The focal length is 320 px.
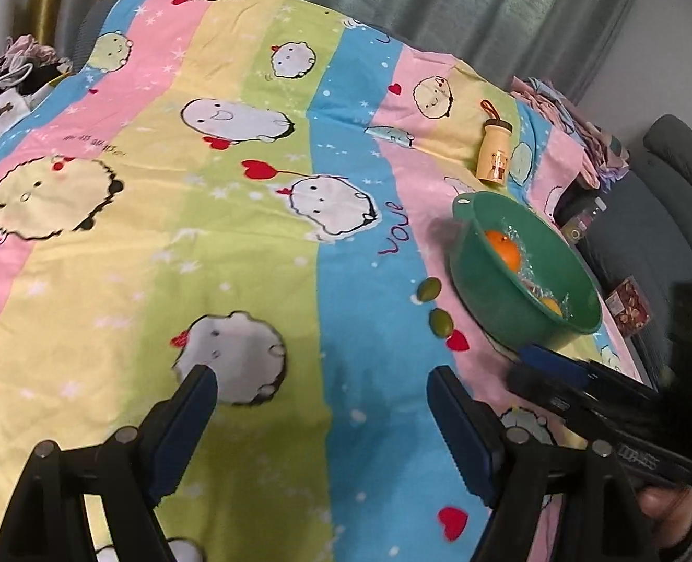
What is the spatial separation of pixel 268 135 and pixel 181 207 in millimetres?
199

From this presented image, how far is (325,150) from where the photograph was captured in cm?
42.2

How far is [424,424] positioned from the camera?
202 mm

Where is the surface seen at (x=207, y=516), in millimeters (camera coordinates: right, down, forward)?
(-68, 119, 118)

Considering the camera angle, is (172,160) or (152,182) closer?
(152,182)

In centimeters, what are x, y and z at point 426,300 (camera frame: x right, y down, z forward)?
(7.5, 1.7, 29.1)

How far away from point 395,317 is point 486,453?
19.9cm

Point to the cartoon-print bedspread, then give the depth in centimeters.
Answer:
[231,236], 25.3 centimeters

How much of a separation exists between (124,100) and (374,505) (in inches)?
21.74

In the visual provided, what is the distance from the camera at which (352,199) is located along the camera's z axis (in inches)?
14.19

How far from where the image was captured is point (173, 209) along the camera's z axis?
246 millimetres

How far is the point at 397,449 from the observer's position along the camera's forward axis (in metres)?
0.184

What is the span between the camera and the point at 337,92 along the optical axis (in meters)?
0.513

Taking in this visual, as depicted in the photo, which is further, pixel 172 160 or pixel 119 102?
pixel 119 102

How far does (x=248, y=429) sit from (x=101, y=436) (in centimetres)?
8.6

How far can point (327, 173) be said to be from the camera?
1.245 ft

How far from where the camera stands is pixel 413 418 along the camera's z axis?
20.3 cm

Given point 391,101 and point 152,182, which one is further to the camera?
point 391,101
